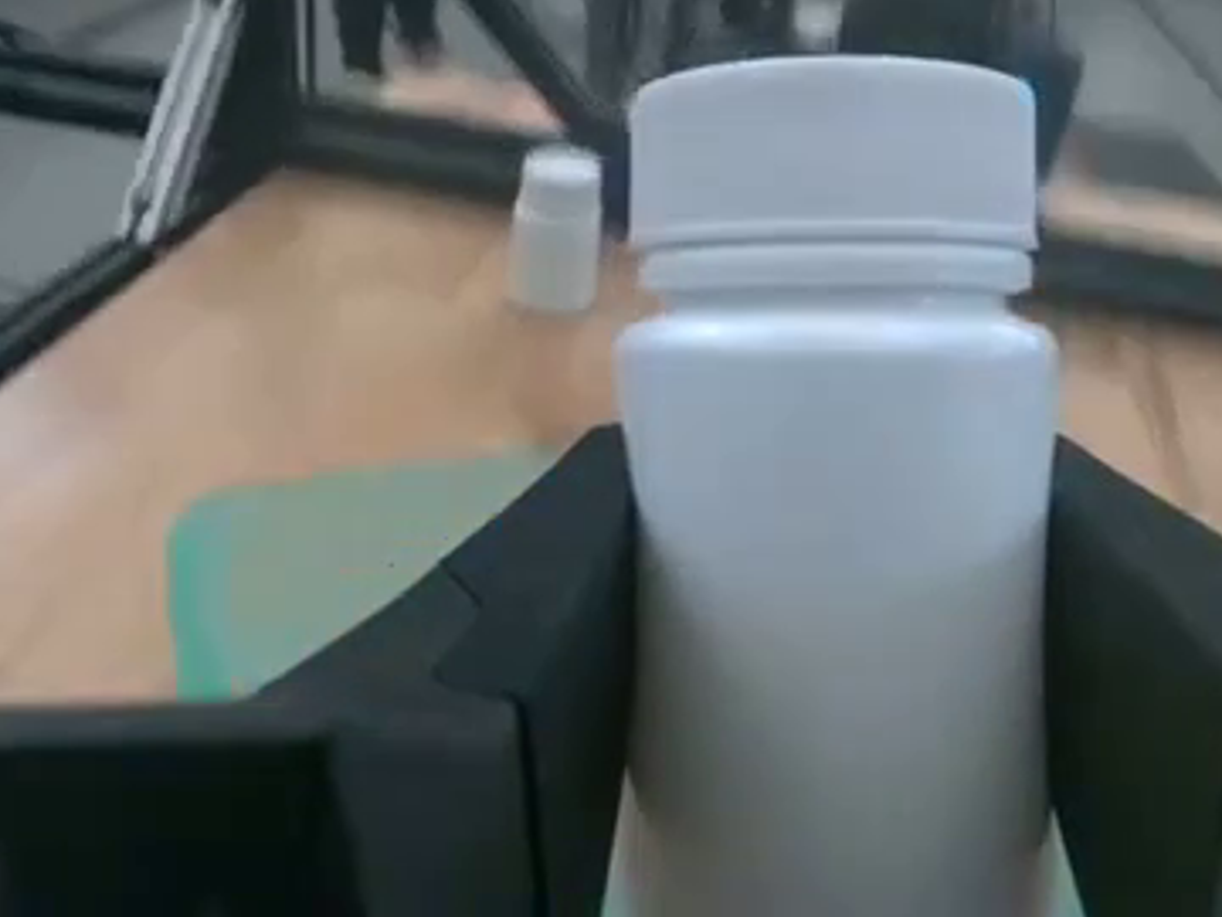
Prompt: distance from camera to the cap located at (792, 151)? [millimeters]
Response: 85 mm or so.

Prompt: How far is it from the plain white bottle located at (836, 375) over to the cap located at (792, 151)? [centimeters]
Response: Straight line: 1.7 cm.

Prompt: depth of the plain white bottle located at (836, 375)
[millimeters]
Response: It's roughly 81 mm from the lens.

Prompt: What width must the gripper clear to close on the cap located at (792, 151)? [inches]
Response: Around 0.5 in across.

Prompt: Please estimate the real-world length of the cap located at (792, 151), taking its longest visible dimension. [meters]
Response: Roughly 0.033 m at its longest.

